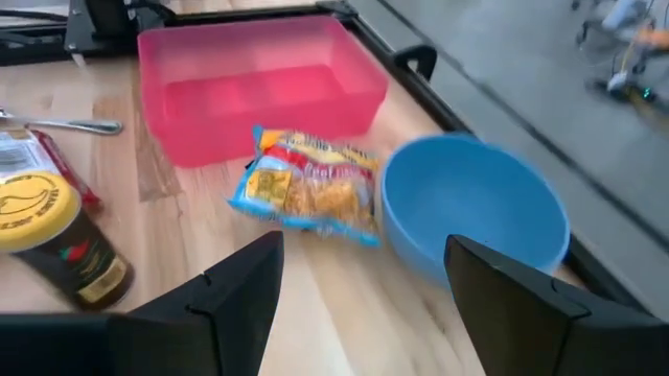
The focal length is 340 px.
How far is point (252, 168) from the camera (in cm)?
30.5
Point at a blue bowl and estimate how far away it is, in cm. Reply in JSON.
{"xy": [476, 226], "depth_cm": 33.1}
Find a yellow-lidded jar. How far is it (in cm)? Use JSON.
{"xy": [52, 239], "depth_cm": 19.3}
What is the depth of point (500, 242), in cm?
31.2
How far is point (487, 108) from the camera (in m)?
2.095
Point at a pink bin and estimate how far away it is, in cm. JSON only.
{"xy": [261, 89], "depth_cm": 46.6}
